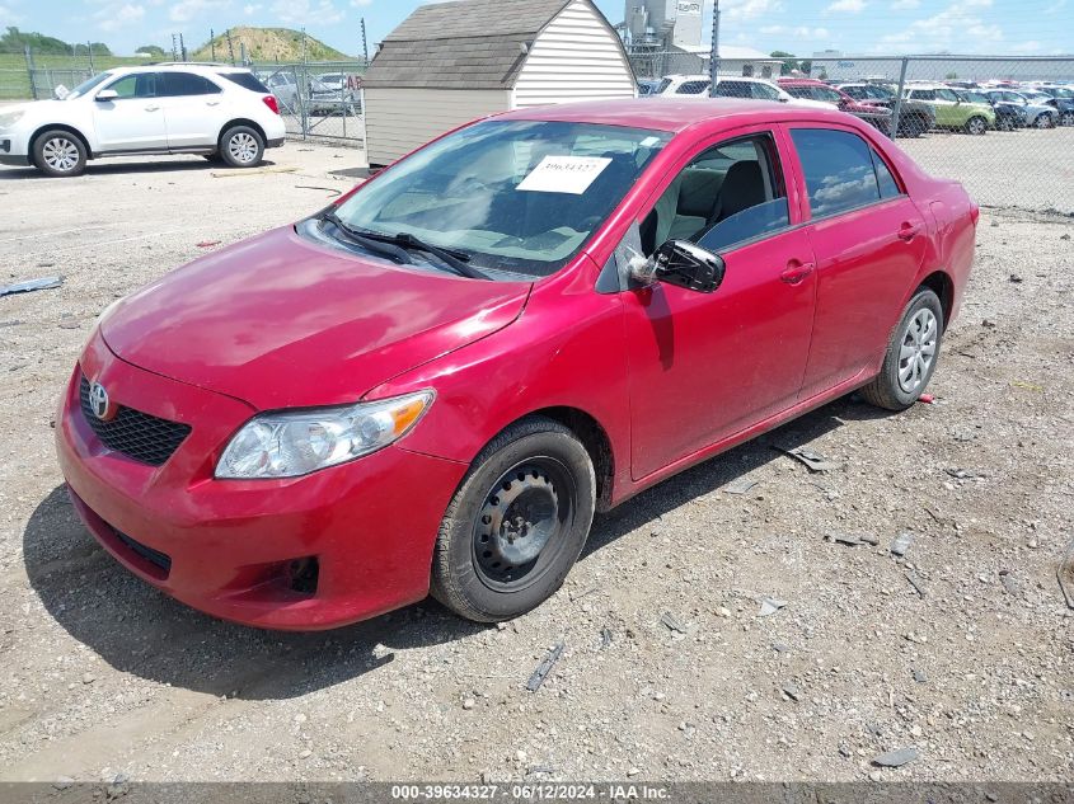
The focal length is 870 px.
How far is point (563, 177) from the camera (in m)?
3.570
